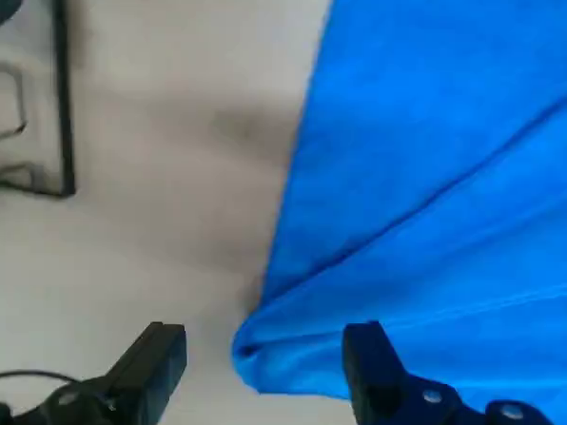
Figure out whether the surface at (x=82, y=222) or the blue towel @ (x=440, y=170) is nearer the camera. blue towel @ (x=440, y=170)
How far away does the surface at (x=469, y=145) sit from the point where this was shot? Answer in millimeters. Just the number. 236
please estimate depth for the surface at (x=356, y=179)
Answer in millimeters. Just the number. 253
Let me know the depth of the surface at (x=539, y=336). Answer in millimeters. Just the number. 281
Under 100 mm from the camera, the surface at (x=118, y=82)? no
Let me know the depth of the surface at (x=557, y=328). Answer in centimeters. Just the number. 27.6
